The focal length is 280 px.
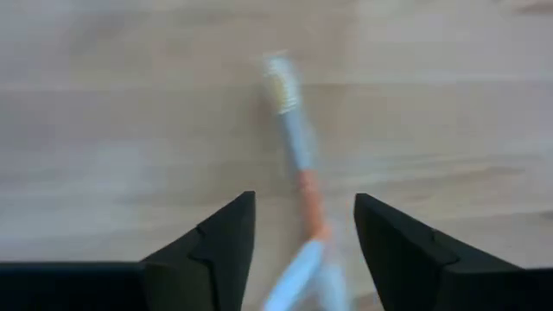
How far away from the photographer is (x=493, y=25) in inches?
7.30

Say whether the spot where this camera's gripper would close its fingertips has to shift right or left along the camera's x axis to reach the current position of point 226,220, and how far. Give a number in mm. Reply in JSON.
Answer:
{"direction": "left", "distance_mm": 24}

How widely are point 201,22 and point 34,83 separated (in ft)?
0.329

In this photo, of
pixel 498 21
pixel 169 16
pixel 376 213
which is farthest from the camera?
pixel 498 21

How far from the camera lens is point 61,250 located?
0.162 m

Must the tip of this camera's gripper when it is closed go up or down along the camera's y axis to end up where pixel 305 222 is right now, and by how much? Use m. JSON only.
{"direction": "down", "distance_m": 0.022}

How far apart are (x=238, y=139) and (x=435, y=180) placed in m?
0.132

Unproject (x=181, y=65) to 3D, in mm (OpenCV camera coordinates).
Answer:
(-57, -55, 165)

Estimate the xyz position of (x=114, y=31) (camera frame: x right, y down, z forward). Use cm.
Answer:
(-9.4, -7.3, 16.0)

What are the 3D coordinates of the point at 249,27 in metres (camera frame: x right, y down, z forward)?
(-0.017, -0.079, 0.168)

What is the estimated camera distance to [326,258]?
0.590ft

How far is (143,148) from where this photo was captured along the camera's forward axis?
0.165 m

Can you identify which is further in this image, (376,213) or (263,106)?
(263,106)

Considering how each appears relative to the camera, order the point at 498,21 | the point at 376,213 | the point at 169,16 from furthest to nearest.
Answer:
the point at 498,21 → the point at 169,16 → the point at 376,213

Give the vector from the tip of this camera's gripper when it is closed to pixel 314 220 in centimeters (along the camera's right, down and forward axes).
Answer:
(1.3, 2.1, 6.8)

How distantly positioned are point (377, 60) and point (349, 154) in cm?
6.2

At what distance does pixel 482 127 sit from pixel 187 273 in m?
0.213

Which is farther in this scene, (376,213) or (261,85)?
(261,85)

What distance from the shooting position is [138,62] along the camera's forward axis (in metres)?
0.162

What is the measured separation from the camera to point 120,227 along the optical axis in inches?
6.51

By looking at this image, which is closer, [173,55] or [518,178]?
[173,55]

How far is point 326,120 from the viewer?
0.176 metres

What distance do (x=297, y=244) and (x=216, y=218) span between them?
0.356 ft

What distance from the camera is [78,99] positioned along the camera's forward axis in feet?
0.523

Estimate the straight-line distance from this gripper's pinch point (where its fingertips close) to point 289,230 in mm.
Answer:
72

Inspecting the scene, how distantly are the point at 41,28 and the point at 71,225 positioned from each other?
11.3 centimetres

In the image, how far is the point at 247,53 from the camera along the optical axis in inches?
6.64
